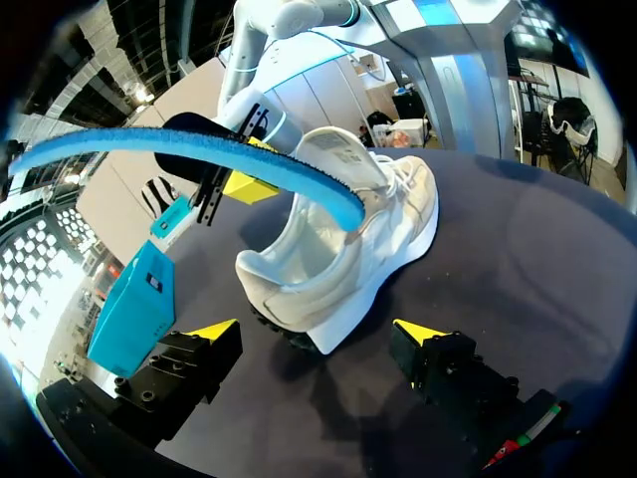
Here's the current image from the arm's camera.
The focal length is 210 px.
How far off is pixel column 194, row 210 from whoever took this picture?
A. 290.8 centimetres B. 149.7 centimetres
B. 149.7 centimetres
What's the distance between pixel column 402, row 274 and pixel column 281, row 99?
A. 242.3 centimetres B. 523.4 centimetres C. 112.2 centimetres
A. 242.3 centimetres
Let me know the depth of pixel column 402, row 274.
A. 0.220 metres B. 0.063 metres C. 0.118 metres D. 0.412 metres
A. 0.220 metres
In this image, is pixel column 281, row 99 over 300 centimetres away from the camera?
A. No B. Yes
A. No
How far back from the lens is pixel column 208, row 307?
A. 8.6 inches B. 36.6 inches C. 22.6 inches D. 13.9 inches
D. 13.9 inches
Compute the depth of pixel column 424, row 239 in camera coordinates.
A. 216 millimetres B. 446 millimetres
A. 216 millimetres
